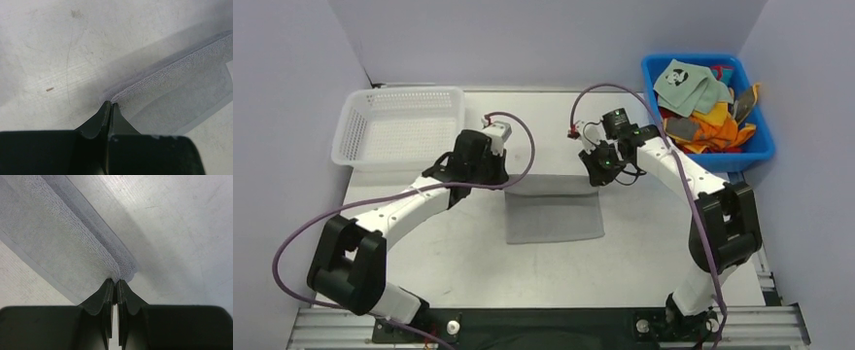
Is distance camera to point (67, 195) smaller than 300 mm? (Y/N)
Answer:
Y
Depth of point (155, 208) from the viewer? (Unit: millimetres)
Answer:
201 mm
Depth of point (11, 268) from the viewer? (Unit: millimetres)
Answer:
252 mm
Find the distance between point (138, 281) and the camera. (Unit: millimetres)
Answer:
240 mm
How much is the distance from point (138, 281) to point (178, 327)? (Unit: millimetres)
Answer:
214 mm
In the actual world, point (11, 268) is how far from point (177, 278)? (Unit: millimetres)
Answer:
288 mm
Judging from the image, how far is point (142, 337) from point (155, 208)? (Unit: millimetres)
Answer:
194 mm
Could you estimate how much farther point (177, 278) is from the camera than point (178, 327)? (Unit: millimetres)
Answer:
204 mm
